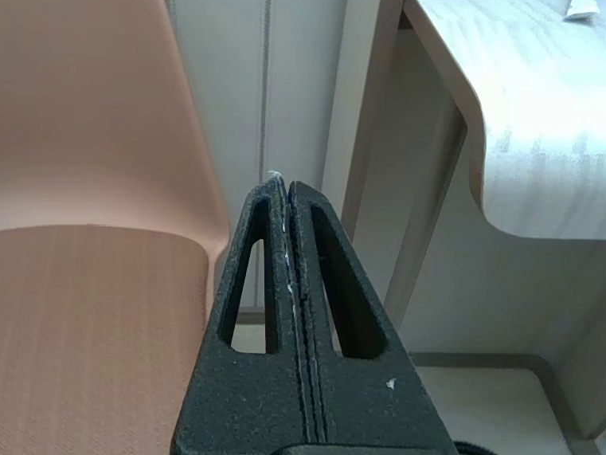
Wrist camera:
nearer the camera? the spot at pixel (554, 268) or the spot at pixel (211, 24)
The spot at pixel (211, 24)

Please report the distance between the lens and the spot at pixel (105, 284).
About 532 millimetres

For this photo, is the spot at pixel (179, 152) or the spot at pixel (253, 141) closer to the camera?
The spot at pixel (179, 152)

